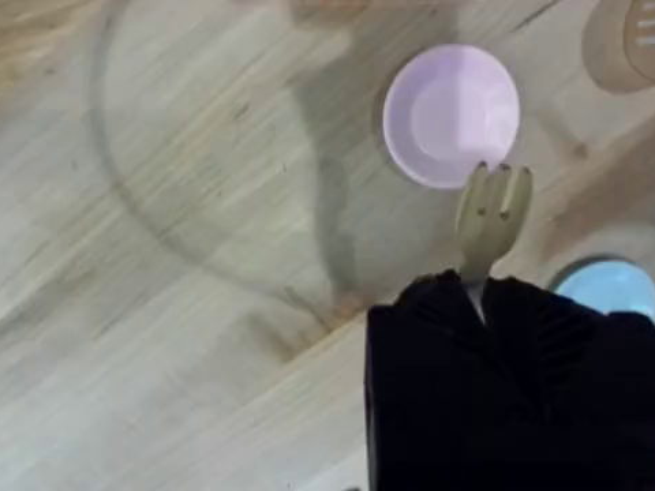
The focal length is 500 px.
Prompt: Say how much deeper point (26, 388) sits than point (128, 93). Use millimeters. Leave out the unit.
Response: 60

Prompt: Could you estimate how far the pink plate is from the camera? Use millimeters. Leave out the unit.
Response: 288

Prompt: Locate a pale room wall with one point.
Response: Not visible

